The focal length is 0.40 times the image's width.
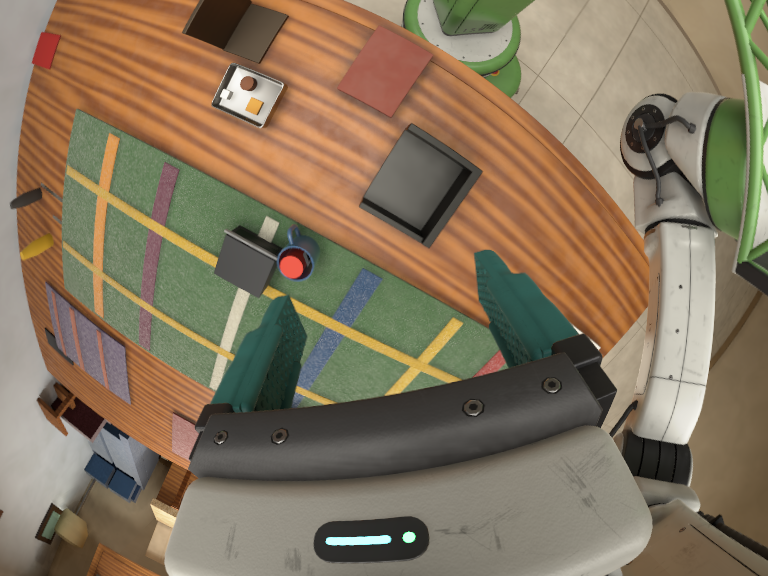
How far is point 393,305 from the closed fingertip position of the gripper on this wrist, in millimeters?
677

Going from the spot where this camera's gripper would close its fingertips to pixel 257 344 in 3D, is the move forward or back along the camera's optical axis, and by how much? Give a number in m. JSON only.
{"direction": "back", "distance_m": 0.039}

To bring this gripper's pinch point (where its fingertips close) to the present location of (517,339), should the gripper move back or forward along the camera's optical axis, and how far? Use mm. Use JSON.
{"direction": "back", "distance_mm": 54}

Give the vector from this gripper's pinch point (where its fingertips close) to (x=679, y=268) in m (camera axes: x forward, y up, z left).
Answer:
(0.035, 0.023, -0.276)

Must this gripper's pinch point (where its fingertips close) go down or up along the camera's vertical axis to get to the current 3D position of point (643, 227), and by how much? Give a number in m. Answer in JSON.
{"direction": "up", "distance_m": 0.072}

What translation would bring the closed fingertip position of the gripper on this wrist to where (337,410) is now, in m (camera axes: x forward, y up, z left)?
(-0.088, -0.023, 0.011)

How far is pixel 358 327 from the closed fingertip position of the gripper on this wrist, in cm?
72.3

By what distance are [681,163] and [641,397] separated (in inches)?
8.85

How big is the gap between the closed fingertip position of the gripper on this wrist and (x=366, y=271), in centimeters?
62.5

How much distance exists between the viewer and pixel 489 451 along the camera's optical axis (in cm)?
4.8

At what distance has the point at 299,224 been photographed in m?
0.724

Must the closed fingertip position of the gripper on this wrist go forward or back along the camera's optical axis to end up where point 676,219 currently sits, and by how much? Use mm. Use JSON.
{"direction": "forward", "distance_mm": 44}

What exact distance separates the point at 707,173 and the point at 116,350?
172.8 cm

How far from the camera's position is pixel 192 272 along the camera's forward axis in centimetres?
78.6

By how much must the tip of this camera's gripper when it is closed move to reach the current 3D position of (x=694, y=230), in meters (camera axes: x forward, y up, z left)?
(0.027, 0.060, -0.299)

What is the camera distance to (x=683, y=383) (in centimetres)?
16.3

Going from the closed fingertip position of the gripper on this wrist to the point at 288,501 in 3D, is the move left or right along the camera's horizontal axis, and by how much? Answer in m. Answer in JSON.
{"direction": "left", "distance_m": 0.018}

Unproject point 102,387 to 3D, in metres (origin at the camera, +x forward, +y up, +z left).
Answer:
(1.144, -0.569, 1.609)

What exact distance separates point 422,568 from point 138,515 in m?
4.668

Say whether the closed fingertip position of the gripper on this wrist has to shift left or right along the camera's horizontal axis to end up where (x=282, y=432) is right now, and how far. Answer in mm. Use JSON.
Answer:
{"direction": "left", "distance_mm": 24}
